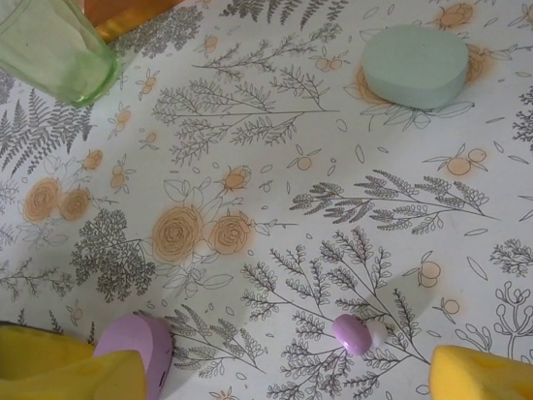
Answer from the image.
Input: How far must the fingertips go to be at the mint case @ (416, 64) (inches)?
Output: ~7.2 inches.
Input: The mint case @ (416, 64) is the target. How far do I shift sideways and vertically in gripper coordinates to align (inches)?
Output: Right: 2.9 inches, up: 2.5 inches.
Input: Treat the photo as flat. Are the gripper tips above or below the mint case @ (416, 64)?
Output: Below.
